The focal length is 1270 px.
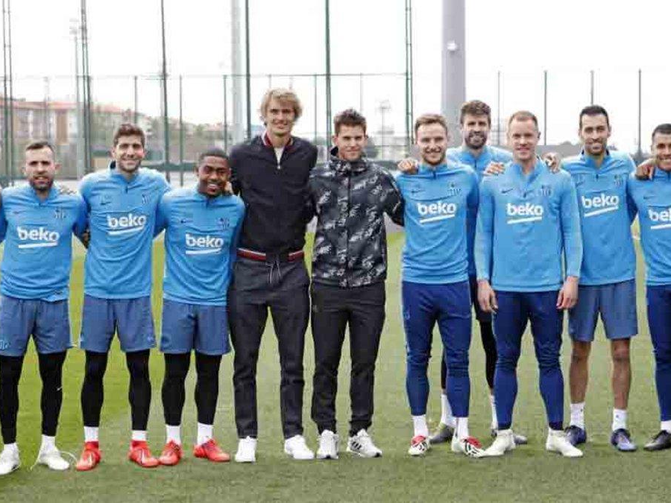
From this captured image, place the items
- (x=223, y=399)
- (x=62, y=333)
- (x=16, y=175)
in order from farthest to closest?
1. (x=16, y=175)
2. (x=223, y=399)
3. (x=62, y=333)

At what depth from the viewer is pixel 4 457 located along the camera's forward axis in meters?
6.12

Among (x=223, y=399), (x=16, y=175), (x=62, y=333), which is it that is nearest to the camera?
(x=62, y=333)

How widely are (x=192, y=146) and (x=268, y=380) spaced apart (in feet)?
60.4

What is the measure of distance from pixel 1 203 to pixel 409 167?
2011mm

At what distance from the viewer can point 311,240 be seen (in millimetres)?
22772

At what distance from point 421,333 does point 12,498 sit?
2160mm

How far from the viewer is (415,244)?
6422 mm

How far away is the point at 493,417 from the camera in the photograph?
6920 millimetres

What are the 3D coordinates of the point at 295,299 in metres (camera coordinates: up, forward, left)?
(-0.24, 6.38, 0.20)

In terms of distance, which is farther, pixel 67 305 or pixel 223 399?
pixel 223 399

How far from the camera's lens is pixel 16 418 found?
622 centimetres

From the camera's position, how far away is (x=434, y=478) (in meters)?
5.98

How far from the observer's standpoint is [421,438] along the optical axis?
6492 mm

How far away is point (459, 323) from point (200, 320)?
1301 millimetres

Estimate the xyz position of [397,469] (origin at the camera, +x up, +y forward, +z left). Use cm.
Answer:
(-106, 616, -30)

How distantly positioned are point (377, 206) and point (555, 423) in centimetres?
143

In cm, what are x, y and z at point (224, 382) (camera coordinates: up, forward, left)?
(-92, 894, 78)

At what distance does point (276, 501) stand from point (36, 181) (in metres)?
1.92

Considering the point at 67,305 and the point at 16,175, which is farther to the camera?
the point at 16,175

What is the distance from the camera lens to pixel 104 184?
6224 millimetres

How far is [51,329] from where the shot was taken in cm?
610

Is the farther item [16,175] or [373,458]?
[16,175]
